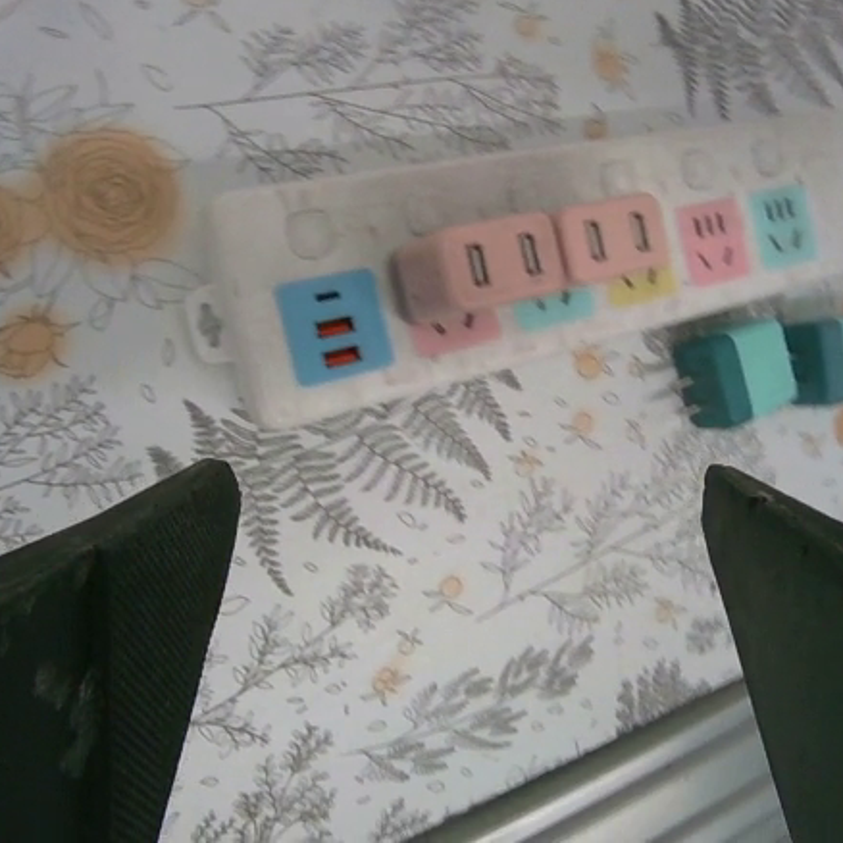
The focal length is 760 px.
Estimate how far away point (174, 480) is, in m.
0.129
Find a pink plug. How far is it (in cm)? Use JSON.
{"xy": [611, 237], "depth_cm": 24.1}
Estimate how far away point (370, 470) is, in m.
0.285
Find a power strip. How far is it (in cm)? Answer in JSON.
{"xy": [765, 206], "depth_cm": 33.0}
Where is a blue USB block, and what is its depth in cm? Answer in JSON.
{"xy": [734, 370], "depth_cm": 32.6}
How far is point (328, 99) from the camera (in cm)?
28.1
